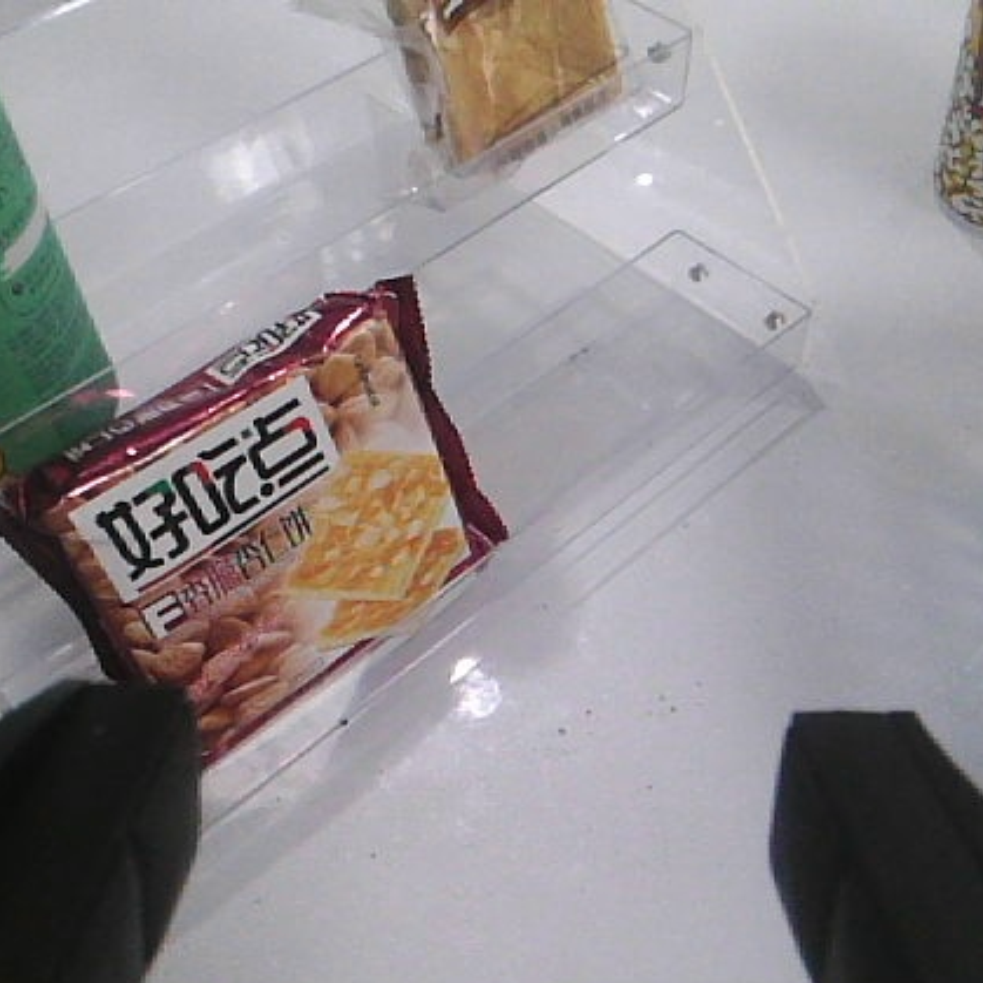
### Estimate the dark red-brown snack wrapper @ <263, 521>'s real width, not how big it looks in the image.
About 13.4 centimetres

